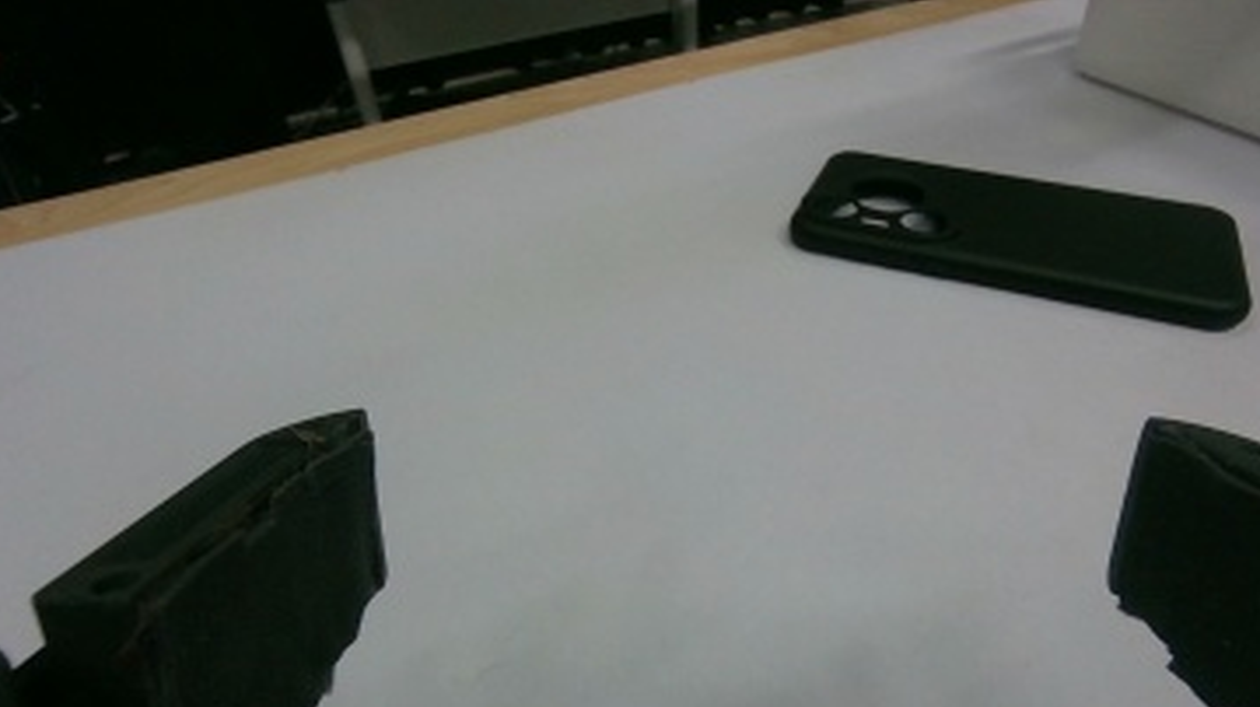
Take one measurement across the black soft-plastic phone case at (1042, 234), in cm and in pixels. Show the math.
Real span ≈ 16.2 cm
Opposite edges: (809, 189), (1245, 275)
Span in pixels = √((1245 - 809)² + (275 - 189)²) = 444 px
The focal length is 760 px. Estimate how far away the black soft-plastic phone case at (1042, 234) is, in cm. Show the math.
Distance from the camera = focal length × real span / span in pixels = 760 × 16.2 / 444 = 27.7 cm
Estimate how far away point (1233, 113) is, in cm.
36.4
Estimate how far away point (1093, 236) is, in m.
0.289
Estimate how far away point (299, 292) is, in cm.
29.5
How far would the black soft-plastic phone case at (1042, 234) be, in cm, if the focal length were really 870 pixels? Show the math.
Distance from the camera = focal length × real span / span in pixels = 870 × 16.2 / 444 = 31.7 cm
